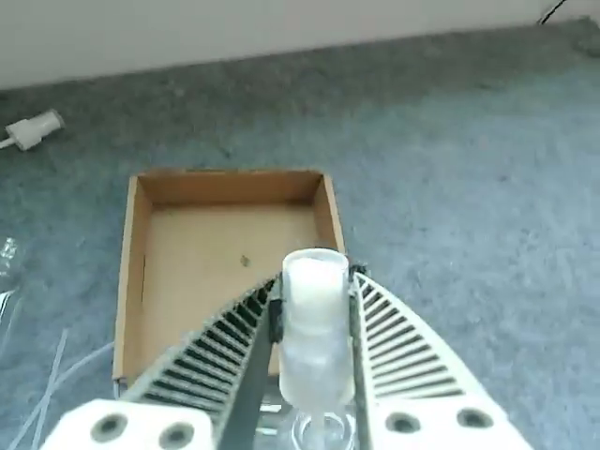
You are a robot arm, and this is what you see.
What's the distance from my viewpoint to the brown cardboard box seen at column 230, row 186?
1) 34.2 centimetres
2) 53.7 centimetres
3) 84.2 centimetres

1)

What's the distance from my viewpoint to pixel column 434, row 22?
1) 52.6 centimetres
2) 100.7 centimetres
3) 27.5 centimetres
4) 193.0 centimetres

1)

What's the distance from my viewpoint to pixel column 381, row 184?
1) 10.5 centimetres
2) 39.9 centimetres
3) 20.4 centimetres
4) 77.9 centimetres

2)

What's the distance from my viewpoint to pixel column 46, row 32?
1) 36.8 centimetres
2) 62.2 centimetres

1)

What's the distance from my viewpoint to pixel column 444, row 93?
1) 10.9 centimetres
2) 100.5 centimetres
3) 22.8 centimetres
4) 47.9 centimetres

4)

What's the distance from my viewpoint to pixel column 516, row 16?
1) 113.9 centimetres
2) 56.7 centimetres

2)

